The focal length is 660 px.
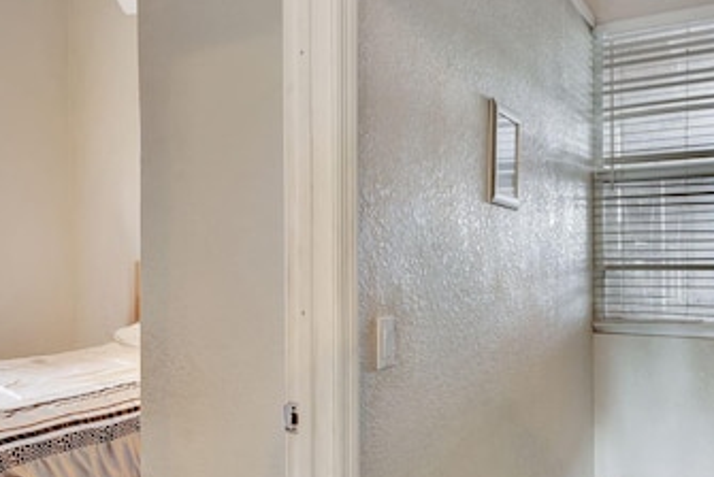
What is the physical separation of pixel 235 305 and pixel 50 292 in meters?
4.12

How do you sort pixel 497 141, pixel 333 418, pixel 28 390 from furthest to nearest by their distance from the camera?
pixel 28 390, pixel 497 141, pixel 333 418

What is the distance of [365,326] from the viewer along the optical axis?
1398 millimetres

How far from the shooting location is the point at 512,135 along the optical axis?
213 cm

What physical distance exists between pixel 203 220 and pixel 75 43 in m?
4.29

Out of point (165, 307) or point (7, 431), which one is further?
point (7, 431)

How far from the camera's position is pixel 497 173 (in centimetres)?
200

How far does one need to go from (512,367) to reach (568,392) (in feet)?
2.43

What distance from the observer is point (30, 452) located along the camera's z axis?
2478 mm

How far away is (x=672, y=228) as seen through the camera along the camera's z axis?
3021 millimetres

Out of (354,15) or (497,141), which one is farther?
(497,141)

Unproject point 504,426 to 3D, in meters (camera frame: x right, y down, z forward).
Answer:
(0.47, 0.60, 2.09)

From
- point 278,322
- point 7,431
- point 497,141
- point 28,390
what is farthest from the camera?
point 28,390

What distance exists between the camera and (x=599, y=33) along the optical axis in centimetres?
316

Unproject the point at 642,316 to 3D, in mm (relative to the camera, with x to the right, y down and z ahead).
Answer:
(1348, 366, 3081)

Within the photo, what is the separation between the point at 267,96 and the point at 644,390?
2.39 m

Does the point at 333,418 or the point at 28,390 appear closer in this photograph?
the point at 333,418

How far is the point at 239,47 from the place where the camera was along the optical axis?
1.66m

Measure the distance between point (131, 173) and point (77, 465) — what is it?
2842 millimetres

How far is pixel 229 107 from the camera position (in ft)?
5.49

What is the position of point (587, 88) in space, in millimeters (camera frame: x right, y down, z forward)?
(1079, -702, 3080)

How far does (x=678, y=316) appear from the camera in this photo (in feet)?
9.85

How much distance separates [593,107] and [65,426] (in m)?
2.72
